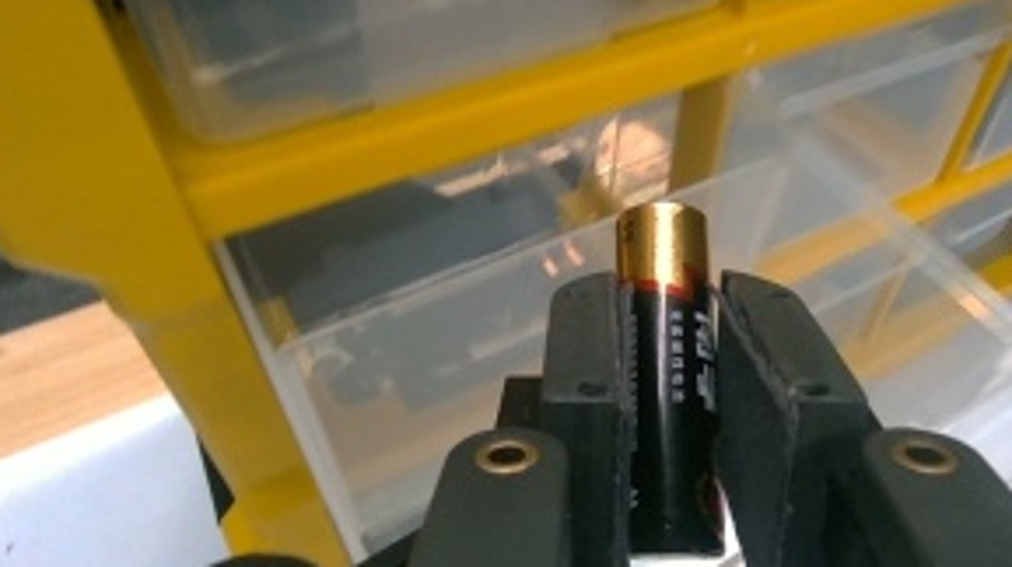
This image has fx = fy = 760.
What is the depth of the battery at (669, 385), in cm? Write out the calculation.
Real size ≈ 4.2 cm
Opposite edges: (661, 203), (677, 550)
Size in the image = √((677 − 661)² + (550 − 203)²) = 347 px
Depth = focal length × real size ÷ size in the image = 760 × 4.2 ÷ 347 = 9.2 cm
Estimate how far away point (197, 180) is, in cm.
12.2
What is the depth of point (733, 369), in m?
0.090
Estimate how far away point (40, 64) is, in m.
0.093
